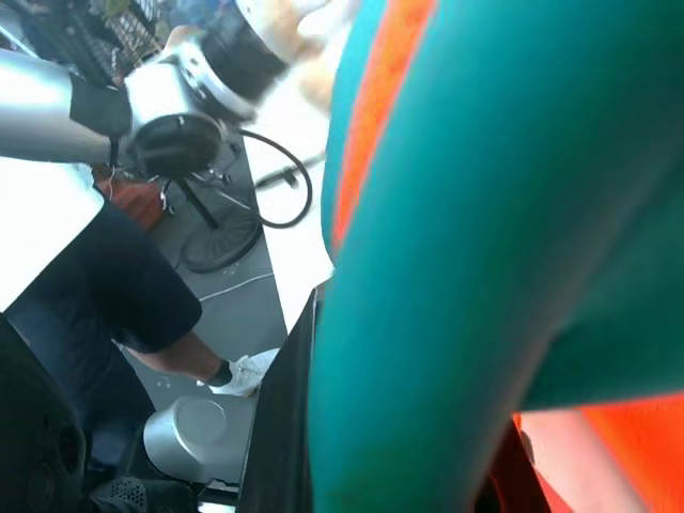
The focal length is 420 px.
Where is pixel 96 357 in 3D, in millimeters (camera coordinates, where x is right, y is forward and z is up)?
(-389, 679, -165)

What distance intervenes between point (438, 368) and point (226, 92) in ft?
0.991

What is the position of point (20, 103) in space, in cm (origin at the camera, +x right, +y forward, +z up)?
(-21.1, 27.9, 10.2)

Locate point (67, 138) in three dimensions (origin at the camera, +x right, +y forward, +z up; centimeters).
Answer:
(-19.0, 29.5, 8.3)

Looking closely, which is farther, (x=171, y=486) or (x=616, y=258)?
(x=171, y=486)

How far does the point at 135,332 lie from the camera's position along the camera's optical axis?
82.7 cm

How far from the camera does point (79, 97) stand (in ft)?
0.954

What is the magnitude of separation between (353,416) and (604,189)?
45mm

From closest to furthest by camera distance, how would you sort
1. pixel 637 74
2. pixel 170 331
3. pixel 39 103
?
pixel 637 74 < pixel 39 103 < pixel 170 331

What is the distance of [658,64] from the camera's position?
0.047 metres

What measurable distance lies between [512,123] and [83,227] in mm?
749

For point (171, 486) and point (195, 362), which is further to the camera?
point (195, 362)

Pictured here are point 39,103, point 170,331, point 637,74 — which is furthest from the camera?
point 170,331

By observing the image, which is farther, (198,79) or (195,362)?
(195,362)

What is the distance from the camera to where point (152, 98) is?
11.89 inches

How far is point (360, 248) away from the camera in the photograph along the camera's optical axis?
0.060 metres

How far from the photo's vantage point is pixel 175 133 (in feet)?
0.995

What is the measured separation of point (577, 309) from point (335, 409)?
40 mm

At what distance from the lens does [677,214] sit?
0.059 meters

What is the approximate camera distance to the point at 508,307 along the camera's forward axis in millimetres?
56

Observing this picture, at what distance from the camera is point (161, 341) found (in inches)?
33.93

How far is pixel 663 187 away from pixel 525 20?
2.9cm

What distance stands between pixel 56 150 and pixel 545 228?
34.3cm
